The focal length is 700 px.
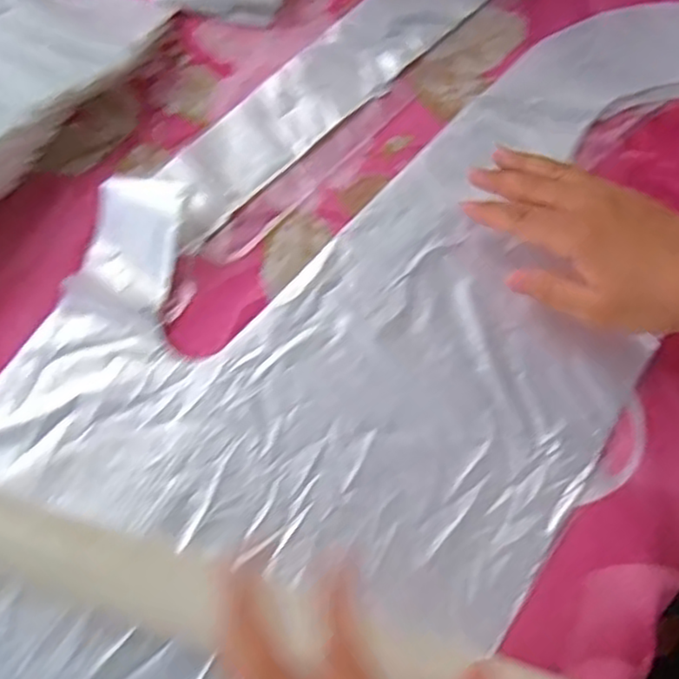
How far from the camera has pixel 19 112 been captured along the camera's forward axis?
1.345 feet

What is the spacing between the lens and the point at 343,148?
1.445 ft

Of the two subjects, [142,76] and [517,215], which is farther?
[142,76]

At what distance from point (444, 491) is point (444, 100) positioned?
248mm

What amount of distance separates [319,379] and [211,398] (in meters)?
0.062

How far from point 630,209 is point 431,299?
12.0cm

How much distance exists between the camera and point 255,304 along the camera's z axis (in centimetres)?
41.8

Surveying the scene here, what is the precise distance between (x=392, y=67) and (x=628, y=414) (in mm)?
267

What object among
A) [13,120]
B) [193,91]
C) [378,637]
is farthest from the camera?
[193,91]

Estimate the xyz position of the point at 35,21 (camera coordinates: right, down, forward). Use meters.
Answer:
(-0.186, -0.195, 0.431)

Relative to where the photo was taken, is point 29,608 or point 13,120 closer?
point 29,608

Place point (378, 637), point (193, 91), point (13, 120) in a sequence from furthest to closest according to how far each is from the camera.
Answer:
1. point (193, 91)
2. point (13, 120)
3. point (378, 637)

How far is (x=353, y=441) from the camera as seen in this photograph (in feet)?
1.284

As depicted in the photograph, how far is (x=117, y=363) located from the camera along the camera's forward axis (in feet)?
1.337

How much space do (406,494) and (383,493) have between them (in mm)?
13

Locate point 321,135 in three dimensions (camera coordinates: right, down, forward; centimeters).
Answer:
(-1.1, -13.1, 44.3)

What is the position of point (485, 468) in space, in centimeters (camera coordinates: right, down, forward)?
(8.1, 7.1, 38.2)

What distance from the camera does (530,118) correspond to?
440mm

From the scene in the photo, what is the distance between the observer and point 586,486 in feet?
1.235

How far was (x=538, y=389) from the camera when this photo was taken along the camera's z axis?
39.5cm

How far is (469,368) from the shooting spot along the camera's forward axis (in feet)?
1.306

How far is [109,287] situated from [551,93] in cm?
30.2

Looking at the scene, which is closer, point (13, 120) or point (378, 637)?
point (378, 637)
